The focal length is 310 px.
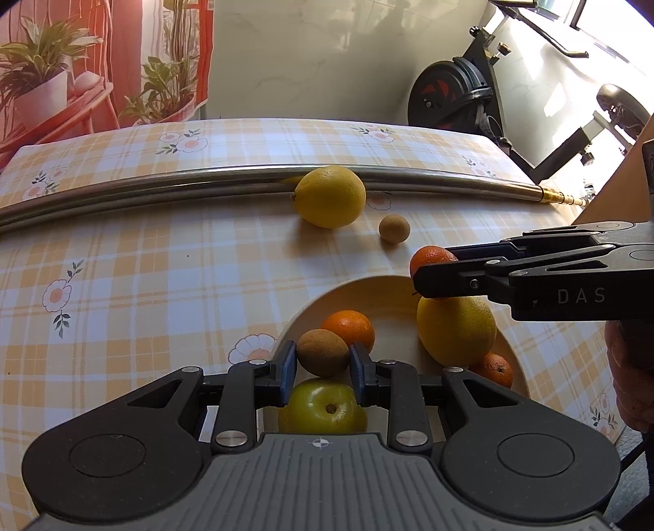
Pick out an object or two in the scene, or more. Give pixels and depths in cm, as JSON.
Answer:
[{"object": "small mandarin", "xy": [492, 367], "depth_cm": 18.7}, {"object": "brown kiwi", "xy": [322, 351], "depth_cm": 14.1}, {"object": "cream bowl", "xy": [391, 291], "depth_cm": 22.3}, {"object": "greenish apple", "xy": [327, 404], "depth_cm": 14.1}, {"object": "long steel rod", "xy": [163, 185], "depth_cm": 23.9}, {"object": "big yellow citrus", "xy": [455, 331], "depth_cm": 18.3}]

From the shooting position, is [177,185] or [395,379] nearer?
[395,379]

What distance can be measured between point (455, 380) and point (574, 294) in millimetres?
62

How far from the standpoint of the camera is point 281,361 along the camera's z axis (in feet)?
0.390

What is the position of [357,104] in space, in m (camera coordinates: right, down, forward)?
(0.179, -0.865, 1.359)

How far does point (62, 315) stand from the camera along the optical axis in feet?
0.562

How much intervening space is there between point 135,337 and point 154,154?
0.751 ft

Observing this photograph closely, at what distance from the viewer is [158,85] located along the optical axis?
0.679 meters

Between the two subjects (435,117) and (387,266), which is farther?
(435,117)

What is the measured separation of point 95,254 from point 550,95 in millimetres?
1475

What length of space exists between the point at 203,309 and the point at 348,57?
1394 millimetres

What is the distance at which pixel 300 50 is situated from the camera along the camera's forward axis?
1050mm

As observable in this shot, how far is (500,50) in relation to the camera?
29.03 inches

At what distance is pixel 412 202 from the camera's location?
1.079ft

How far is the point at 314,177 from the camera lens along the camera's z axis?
0.793ft

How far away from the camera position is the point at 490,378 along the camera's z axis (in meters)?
0.183

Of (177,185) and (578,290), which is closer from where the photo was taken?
(578,290)

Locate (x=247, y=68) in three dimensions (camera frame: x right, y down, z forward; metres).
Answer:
(-0.309, -0.877, 1.046)
